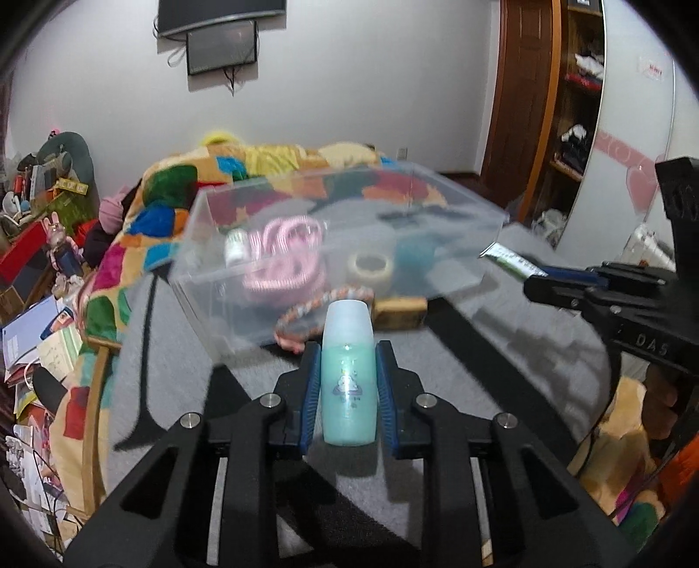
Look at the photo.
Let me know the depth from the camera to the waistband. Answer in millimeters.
Not in view
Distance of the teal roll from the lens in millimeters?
185 millimeters
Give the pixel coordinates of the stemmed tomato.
Not found
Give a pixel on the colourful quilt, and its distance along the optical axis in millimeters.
[184, 184], 552 millimeters
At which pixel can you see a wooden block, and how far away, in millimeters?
[400, 313], 188 millimeters
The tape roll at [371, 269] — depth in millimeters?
176 millimeters
